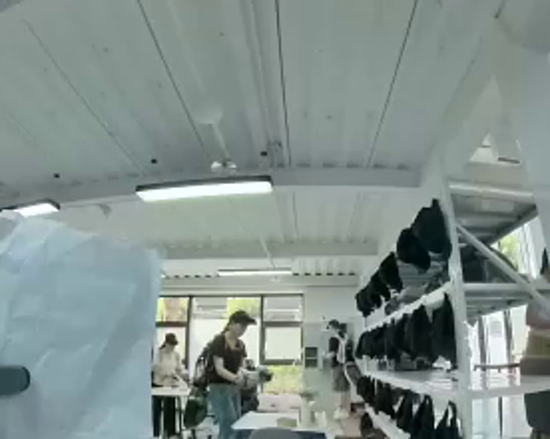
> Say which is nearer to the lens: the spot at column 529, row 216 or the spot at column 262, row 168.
Closer: the spot at column 529, row 216
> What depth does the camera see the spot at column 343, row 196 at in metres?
I'd say 3.28 metres.
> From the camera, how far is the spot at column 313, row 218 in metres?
That's 3.78 metres.
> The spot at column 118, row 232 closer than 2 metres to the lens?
Nope
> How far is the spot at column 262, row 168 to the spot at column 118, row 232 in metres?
About 2.60 metres, straight-line.
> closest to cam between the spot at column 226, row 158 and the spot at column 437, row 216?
Going with the spot at column 437, row 216.
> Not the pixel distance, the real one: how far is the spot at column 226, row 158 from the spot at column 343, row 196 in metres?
It's about 1.48 metres.
